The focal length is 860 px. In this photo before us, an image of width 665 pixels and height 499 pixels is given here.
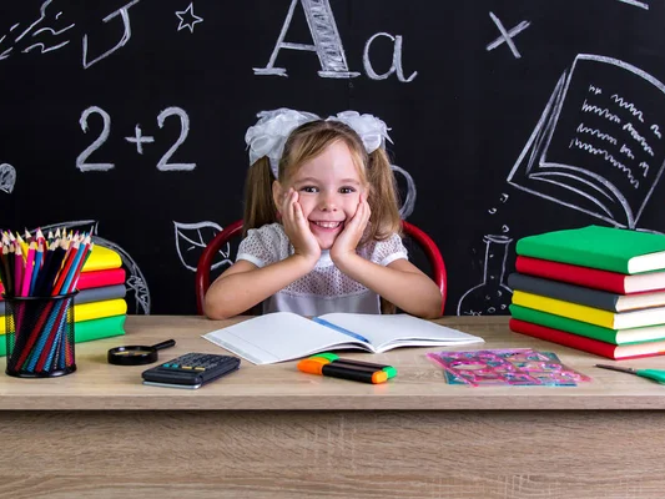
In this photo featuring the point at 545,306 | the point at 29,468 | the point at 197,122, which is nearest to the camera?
the point at 29,468

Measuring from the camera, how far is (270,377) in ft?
3.92

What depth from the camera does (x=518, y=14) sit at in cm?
270

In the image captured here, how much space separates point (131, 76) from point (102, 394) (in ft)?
5.75

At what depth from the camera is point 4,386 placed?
1.14 meters

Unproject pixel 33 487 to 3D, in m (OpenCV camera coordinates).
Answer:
(-0.39, 0.31, 1.11)

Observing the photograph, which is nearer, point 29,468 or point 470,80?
point 29,468

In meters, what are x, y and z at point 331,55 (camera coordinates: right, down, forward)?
(0.00, -0.61, 2.68)

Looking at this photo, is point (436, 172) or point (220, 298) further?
point (436, 172)

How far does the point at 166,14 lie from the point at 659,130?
62.8 inches

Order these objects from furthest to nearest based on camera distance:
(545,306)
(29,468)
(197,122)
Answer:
(197,122)
(545,306)
(29,468)

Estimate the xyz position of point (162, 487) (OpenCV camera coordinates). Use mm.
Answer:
(-222, 310, 1114)

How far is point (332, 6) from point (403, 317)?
137 cm

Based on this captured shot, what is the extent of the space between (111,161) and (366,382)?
1732mm

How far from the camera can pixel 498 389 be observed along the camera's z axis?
1.14 m

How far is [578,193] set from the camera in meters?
2.74

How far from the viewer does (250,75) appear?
2.67m

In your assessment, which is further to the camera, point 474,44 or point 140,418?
point 474,44

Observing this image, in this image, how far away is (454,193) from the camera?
8.97ft

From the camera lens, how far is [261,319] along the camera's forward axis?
5.09 ft

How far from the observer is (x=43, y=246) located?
46.1 inches

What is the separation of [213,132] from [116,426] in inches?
66.0

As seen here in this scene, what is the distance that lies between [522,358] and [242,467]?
467 millimetres
